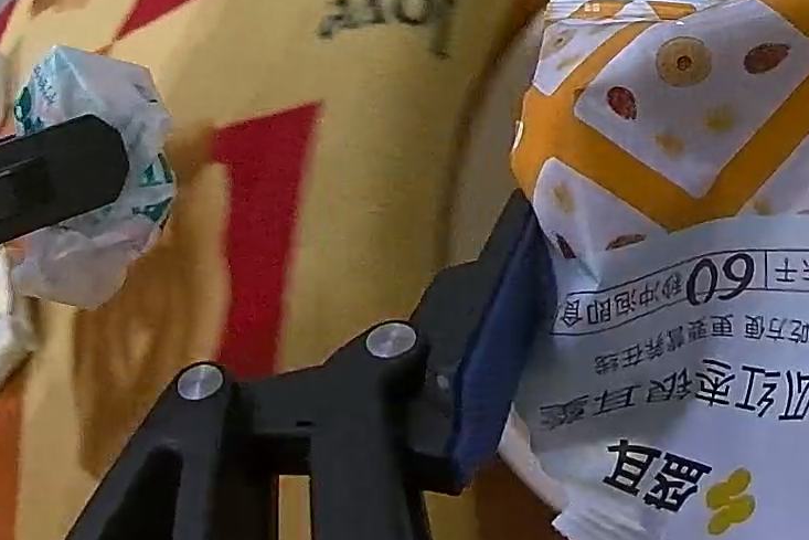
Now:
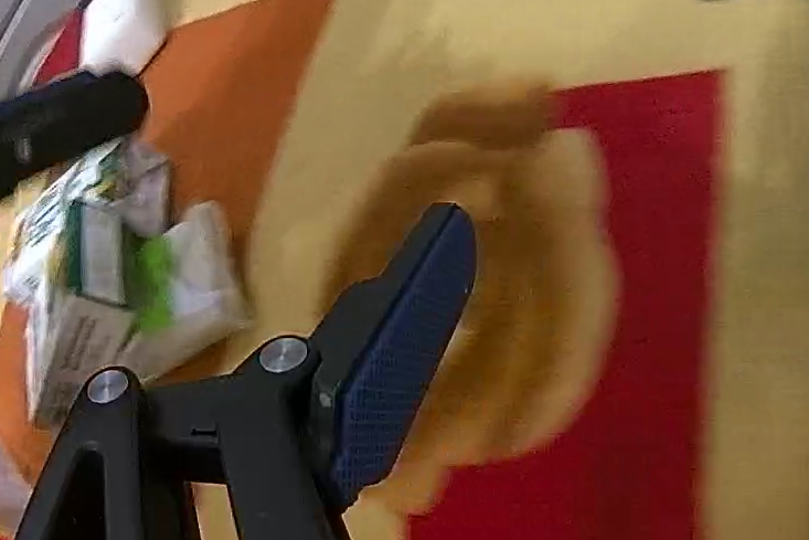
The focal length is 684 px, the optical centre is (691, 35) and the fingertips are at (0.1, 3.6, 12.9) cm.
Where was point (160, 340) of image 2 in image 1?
out of view
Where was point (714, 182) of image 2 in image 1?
[297, 206]
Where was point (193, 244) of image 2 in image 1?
[0, 280]
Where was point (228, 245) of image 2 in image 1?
[22, 279]
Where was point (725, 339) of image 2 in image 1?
[290, 348]
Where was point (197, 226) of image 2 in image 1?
[2, 265]
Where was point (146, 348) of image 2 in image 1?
out of view
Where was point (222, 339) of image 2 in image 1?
[21, 361]
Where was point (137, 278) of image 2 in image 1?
out of view
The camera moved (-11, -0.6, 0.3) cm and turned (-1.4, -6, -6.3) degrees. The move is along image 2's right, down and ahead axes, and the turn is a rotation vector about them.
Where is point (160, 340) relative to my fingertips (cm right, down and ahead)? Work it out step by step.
Match in image 1: out of view, so can't triangulate
Depth: about 16.7 cm
Right of the camera: about -18.7 cm
Down from the camera: about 10.7 cm
From the fingertips = (right, down, depth) - fingertips = (-18.7, 10.7, 16.7) - (0.1, 3.6, 12.9) = (-18.8, 7.1, 3.8) cm
Between the fingers? no
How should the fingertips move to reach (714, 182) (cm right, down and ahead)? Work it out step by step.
Match in image 1: (297, 206)
Lens distortion: too large to triangulate
Depth: about 18.6 cm
Right of the camera = (x - centre x) * depth / focal length = (714 - 691) * 18.6 / 684 = 0.6 cm
Down from the camera = (y - centre y) * depth / focal length = (182 - 35) * 18.6 / 684 = 4.0 cm
From the fingertips = (right, down, depth) - fingertips = (0.6, 4.0, 18.6) - (0.1, 3.6, 12.9) = (0.5, 0.4, 5.7) cm
Between the fingers? no
